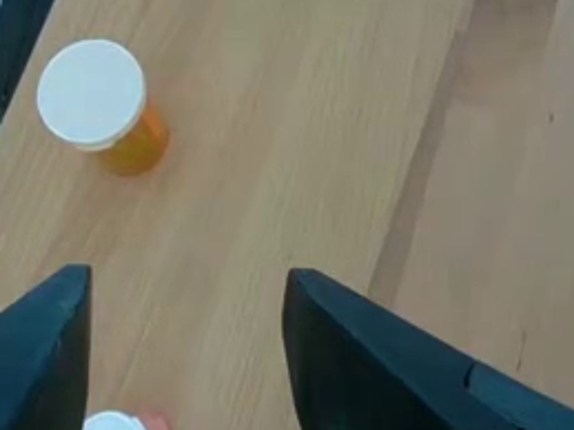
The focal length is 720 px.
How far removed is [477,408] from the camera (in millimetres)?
69

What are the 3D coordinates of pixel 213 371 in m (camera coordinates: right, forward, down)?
(-0.033, 0.317, 0.068)

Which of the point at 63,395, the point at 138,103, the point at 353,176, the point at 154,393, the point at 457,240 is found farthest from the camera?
the point at 457,240

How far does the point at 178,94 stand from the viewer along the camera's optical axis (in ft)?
1.130

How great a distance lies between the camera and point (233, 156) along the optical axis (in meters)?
0.338

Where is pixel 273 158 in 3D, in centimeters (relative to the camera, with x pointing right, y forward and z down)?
(-0.7, 33.7, -2.6)

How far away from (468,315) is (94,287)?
0.240m

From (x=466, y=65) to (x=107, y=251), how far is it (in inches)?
11.22

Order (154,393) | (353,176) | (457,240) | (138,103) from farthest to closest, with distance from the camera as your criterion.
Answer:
(457,240)
(353,176)
(154,393)
(138,103)

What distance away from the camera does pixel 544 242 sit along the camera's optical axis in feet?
1.549

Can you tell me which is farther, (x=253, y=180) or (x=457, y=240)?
(x=457, y=240)

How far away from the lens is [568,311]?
18.23 inches

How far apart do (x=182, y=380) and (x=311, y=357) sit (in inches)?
9.07

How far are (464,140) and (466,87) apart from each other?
0.119 ft

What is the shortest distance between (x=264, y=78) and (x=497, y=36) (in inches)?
8.66

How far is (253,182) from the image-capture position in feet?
1.099

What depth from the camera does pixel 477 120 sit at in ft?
1.609

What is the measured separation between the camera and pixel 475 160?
48.5cm

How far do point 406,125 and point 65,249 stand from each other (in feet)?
0.545

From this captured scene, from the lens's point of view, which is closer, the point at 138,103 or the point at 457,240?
the point at 138,103

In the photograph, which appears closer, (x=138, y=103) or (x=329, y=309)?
(x=329, y=309)

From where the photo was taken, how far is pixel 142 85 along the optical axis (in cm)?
27.0

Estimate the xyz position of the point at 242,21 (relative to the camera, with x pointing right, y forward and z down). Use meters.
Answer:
(-0.022, 0.352, -0.095)
